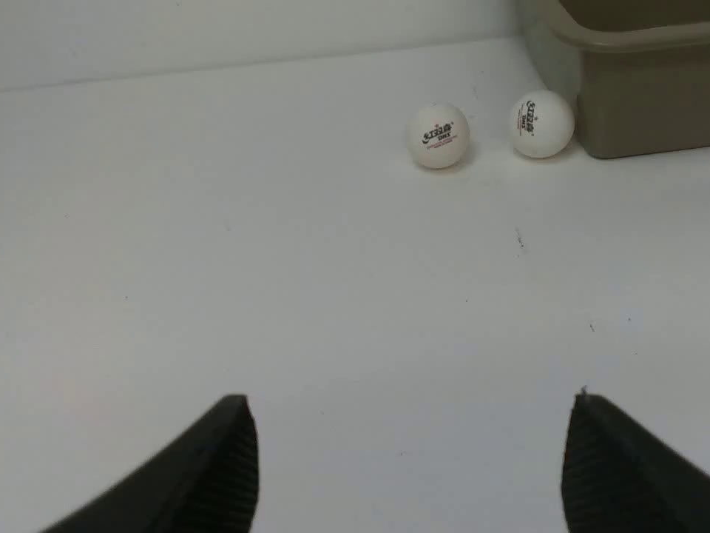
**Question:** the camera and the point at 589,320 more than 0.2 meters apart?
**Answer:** Yes

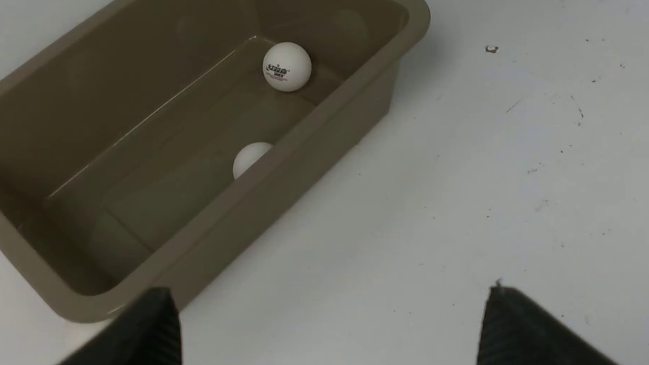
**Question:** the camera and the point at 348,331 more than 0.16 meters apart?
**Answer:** Yes

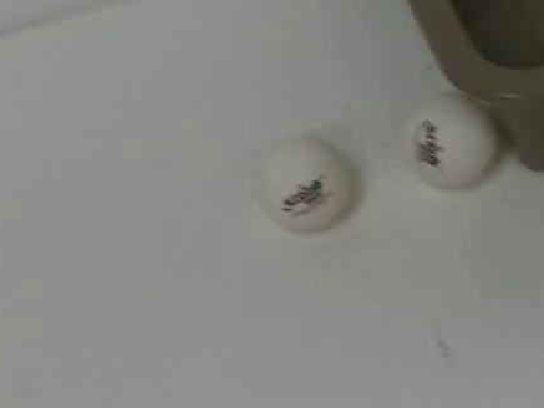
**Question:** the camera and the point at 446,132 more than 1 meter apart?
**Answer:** No

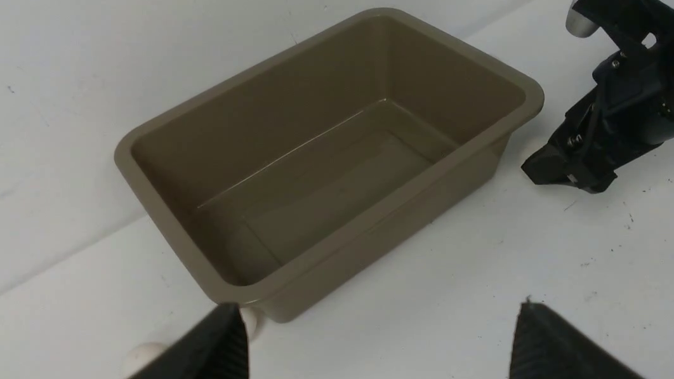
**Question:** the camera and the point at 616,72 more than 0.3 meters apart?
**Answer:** Yes

